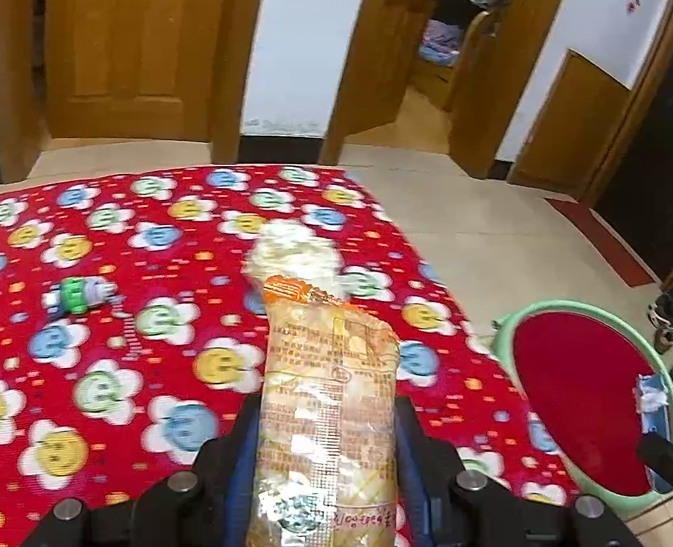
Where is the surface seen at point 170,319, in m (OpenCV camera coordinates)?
(-0.102, 0.027, 0.230)

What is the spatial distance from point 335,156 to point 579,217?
5.178 ft

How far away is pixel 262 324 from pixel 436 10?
4.461m

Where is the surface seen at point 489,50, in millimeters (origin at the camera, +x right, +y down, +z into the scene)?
(810, -1204, 1778)

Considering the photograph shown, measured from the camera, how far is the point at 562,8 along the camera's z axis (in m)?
1.394

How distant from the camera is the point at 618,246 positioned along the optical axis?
2015 millimetres

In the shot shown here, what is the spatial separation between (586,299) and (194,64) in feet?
6.123

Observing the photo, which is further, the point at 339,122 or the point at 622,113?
the point at 622,113

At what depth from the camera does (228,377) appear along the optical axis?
210mm

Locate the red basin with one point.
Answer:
[577, 393]

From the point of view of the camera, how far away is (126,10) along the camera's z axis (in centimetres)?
115.1

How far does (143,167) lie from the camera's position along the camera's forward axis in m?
1.364

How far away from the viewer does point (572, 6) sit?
1388 mm

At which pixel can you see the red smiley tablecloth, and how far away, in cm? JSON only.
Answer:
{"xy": [12, 393], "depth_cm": 16.0}

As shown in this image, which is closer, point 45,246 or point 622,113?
point 45,246

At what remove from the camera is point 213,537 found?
0.196 ft

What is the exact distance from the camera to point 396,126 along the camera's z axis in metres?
2.326

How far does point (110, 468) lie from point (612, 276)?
2.185m

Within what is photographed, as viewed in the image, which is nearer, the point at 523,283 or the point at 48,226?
the point at 48,226
